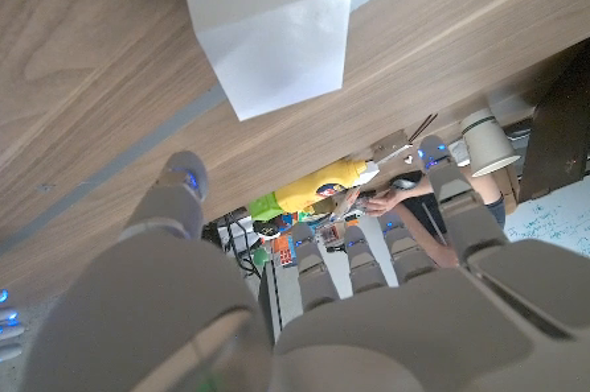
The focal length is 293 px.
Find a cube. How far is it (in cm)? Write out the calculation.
Position in the image: (268, 35)
Edge pixels: (199, 41), (347, 41)
Size in pixels = 347 - 199 = 148 px
Actual size ≈ 6.9 cm
Distance from the camera = focal length · actual size / size in pixels = 293 · 6.9 / 148 = 13.7 cm
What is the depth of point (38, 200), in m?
0.320
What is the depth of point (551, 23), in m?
0.309
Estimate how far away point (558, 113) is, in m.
0.528
